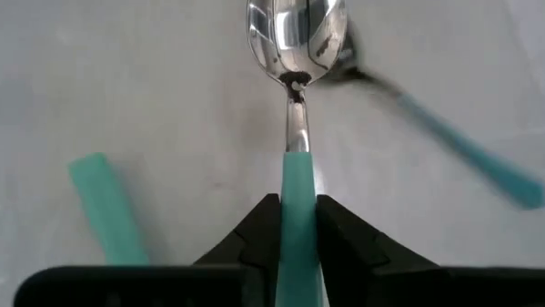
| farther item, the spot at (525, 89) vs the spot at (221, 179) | the spot at (525, 89) |
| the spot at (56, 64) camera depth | 17.3 cm |
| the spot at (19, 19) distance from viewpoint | 17.7 cm |
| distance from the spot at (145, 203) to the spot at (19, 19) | 13.9 cm |
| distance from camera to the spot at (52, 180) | 15.6 cm |
